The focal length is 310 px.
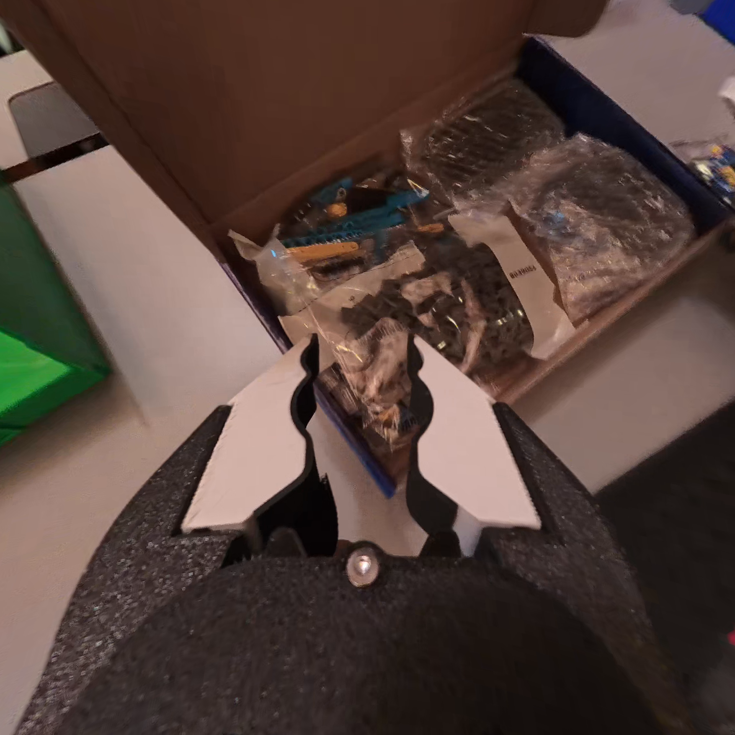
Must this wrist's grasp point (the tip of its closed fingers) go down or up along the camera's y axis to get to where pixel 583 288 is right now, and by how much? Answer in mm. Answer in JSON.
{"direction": "up", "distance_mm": 49}

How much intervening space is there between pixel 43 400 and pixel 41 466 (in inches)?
2.55

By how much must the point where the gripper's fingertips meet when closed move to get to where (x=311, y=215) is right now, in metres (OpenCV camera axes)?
(-0.044, -0.105, 0.089)

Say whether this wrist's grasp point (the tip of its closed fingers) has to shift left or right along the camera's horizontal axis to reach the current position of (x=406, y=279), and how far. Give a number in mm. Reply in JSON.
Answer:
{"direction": "right", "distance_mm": 29}

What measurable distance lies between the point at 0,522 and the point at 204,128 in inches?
11.97

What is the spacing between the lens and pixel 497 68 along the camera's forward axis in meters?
0.273

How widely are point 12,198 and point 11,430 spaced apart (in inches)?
9.00

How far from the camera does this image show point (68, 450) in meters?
0.236

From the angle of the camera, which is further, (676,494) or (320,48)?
(676,494)

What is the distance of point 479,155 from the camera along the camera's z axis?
27.1 centimetres

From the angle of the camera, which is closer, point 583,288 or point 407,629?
point 407,629

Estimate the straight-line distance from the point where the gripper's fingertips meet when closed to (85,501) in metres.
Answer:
0.248

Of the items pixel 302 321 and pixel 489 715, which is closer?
pixel 489 715

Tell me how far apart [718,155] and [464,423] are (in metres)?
0.433

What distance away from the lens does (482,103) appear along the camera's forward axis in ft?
0.913

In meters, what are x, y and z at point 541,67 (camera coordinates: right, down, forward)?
(0.152, -0.262, 0.269)

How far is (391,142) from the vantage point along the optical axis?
26.0 cm

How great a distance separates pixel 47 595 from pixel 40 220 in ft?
1.039

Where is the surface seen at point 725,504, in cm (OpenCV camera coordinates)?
(24.0, 9.2, 20.7)

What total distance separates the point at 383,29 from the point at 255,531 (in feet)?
0.878

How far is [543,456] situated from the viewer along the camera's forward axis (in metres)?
0.077

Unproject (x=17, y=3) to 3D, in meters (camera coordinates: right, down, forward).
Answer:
(-0.106, -0.110, 0.093)

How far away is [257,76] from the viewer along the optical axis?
0.160 metres

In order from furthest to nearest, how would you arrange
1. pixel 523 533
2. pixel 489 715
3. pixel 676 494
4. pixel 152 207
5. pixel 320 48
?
pixel 152 207, pixel 676 494, pixel 320 48, pixel 523 533, pixel 489 715

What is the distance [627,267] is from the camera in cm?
23.3

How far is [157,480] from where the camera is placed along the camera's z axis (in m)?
0.070

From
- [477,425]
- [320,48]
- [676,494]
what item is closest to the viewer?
[477,425]
